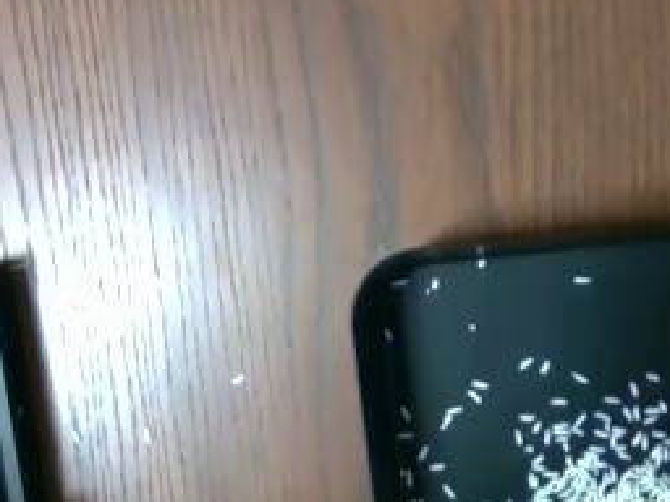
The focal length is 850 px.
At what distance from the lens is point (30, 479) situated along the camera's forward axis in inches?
13.83

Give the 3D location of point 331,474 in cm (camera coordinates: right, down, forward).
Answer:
(-0.2, 9.5, 35.5)

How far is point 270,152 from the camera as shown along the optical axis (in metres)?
0.35

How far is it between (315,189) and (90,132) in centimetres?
9.4

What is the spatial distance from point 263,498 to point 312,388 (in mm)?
53

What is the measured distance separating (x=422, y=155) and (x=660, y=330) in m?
0.12

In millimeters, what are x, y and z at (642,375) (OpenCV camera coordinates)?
(125, 51, 338)

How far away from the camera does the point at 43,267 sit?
35.9 cm

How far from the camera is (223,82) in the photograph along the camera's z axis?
0.35 metres

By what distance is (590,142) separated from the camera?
338mm

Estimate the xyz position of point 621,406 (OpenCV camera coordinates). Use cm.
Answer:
(11.7, 6.4, 33.9)

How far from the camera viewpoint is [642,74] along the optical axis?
13.17 inches

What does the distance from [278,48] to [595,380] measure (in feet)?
0.60

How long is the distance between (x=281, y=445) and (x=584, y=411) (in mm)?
127

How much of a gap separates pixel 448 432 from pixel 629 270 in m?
0.10

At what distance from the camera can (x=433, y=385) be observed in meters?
0.34

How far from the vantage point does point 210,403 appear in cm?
35.7

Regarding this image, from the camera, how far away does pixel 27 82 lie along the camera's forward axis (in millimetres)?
354
